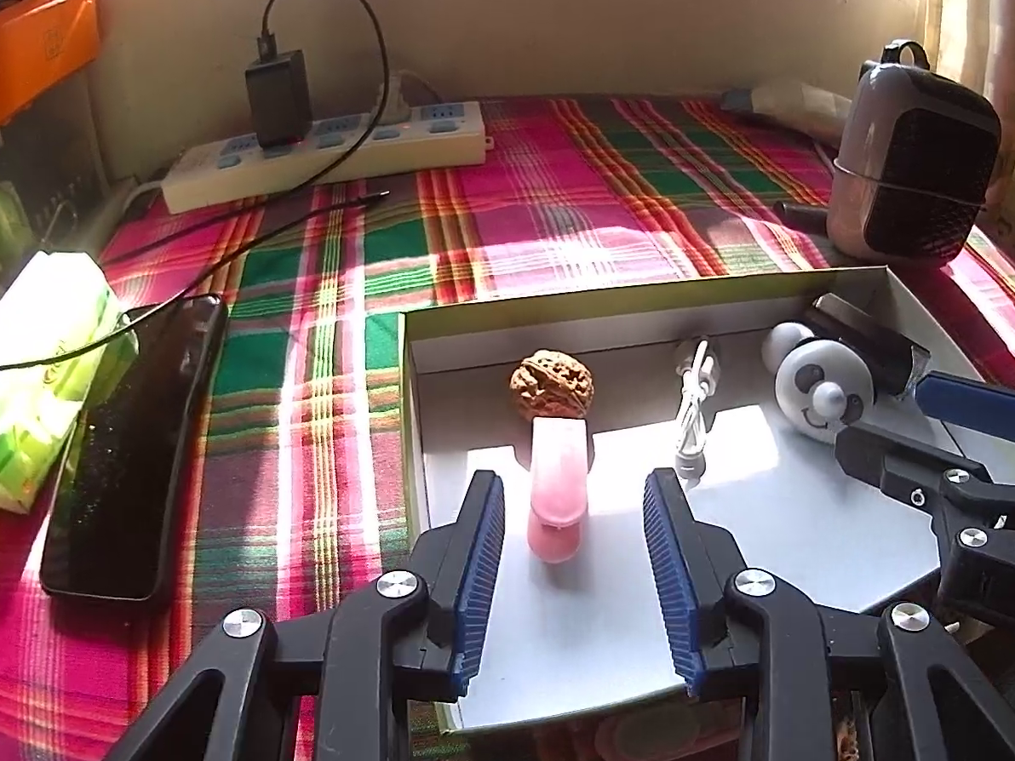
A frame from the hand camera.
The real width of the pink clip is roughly 1.7 centimeters.
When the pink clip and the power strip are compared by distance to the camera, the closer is the pink clip.
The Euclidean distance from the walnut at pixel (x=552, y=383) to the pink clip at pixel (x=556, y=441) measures 2.4 centimeters.
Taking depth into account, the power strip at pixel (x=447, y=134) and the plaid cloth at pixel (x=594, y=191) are 11.1 centimeters apart.
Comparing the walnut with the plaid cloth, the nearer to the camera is the walnut.
